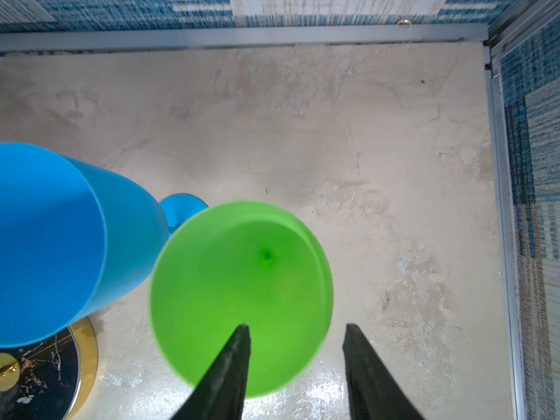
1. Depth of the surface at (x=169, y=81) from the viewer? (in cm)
approx. 28.7 cm
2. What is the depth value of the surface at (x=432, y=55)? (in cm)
approx. 27.5 cm
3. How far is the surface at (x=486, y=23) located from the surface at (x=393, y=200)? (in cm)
approx. 26.3 cm
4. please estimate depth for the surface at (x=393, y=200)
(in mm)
approx. 270 mm
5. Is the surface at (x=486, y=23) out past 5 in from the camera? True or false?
true
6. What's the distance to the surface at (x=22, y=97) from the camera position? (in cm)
approx. 29.2 cm
